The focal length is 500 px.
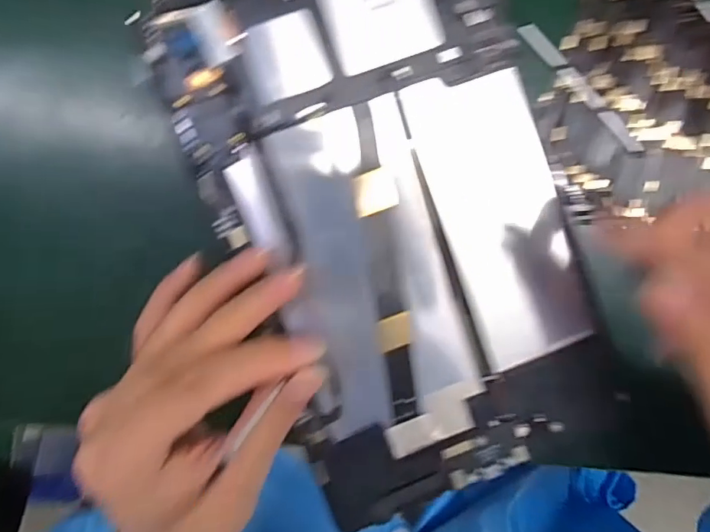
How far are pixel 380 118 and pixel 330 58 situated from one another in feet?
0.11

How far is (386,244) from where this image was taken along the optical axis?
0.728ft

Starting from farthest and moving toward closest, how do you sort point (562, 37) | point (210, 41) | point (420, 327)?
point (562, 37) > point (420, 327) > point (210, 41)

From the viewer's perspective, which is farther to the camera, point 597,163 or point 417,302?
point 597,163

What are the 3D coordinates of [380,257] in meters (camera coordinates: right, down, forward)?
(0.012, -0.004, 0.223)

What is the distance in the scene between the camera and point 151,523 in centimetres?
19.1

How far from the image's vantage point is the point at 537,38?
287 millimetres

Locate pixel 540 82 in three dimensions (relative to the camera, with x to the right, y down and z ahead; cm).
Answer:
(11.4, -11.3, 29.1)

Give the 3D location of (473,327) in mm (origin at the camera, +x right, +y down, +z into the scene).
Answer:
(54, 27, 224)

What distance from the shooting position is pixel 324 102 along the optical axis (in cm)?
20.8

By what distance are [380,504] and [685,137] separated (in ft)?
0.92

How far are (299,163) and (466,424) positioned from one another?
0.464 feet

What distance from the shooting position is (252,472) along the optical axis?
0.20 m

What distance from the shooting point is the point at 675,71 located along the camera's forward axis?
290mm

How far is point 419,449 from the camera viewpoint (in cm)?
23.8

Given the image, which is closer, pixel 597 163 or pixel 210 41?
pixel 210 41

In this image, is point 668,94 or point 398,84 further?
point 668,94

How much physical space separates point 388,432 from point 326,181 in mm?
117

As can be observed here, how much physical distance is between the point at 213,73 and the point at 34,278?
44.6 centimetres

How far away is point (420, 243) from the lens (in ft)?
0.73

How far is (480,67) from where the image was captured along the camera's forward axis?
20.9cm

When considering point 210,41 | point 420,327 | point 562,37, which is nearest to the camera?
point 210,41

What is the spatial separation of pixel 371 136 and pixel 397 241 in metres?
0.05
